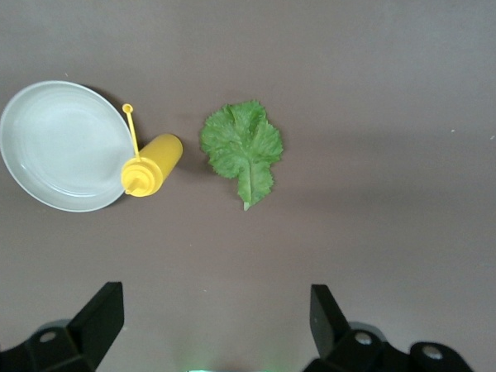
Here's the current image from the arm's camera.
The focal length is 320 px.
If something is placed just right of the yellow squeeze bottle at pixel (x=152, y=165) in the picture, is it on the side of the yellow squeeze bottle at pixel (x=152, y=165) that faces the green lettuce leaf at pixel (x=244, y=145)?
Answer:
yes
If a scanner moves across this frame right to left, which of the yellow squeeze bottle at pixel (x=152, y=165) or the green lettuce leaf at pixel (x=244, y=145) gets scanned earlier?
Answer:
the green lettuce leaf
